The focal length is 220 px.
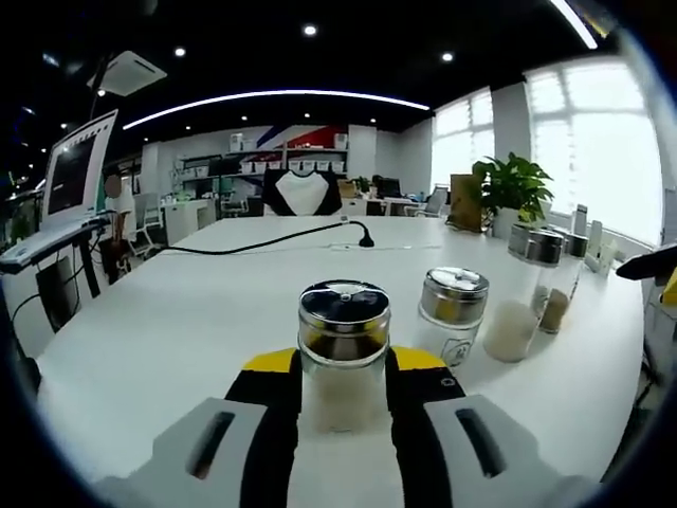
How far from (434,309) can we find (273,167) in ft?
17.228

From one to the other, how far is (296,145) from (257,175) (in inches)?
45.72

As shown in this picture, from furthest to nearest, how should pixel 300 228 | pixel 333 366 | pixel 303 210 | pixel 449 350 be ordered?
pixel 303 210, pixel 300 228, pixel 449 350, pixel 333 366

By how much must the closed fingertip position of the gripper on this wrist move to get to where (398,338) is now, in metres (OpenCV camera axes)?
(0.054, 0.035, 0.078)

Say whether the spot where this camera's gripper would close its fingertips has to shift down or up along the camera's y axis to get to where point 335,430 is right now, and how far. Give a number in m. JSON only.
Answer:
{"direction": "down", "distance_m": 0.061}

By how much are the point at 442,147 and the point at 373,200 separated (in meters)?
2.019

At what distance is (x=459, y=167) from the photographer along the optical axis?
3.166 metres

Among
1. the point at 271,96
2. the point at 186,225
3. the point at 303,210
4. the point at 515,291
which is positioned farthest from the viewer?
the point at 271,96

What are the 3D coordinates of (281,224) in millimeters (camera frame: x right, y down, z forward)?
(-237, -98, 797)

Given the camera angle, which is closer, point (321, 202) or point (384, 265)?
point (384, 265)

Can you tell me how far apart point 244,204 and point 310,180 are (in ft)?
11.876

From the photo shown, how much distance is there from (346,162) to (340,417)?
5.209 meters

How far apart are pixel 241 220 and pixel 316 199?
1.593 ft

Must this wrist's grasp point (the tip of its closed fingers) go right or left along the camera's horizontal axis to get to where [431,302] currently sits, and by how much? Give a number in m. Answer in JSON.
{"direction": "right", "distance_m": 0.052}

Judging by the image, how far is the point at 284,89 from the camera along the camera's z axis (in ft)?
9.321

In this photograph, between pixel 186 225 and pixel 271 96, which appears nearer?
pixel 186 225

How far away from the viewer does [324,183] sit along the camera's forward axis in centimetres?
128.9

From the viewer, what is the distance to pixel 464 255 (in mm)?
494

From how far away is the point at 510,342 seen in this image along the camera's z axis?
14.5 cm

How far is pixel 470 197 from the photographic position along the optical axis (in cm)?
82.4

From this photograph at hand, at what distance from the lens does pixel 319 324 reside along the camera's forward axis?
0.086 metres

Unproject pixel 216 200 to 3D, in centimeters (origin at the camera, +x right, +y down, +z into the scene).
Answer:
(-243.3, -95.4, 358.8)

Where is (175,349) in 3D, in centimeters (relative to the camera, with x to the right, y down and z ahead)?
(-16.2, 9.3, 14.8)

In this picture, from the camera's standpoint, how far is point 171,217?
241.5 cm

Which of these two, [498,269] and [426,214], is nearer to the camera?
[498,269]

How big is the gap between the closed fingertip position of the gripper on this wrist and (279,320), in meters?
0.124

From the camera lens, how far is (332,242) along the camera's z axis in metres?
0.554
